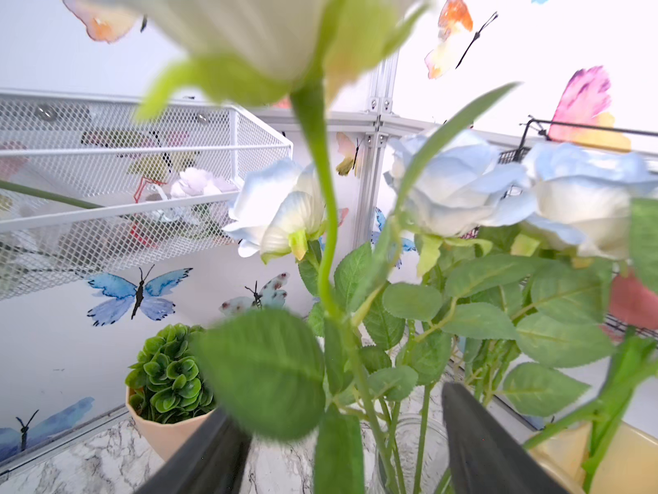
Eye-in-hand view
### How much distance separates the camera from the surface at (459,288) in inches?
approximately 6.6 inches

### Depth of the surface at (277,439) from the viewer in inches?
approximately 3.0 inches

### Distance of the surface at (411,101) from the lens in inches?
approximately 20.1 inches

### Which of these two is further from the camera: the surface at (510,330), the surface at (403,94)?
the surface at (403,94)

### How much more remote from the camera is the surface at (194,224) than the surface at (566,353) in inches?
approximately 4.0 inches

